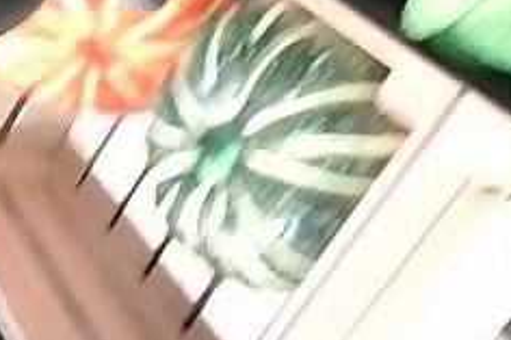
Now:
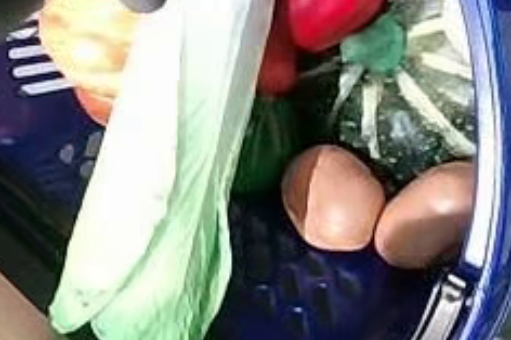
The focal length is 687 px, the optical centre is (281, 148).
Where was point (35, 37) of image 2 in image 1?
out of view
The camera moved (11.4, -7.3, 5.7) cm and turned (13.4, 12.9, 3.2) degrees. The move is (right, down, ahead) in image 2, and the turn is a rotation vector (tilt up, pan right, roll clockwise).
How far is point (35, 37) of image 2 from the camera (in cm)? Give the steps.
Same point in image 1: out of view, so can't triangulate
Depth ≈ 59.4 cm
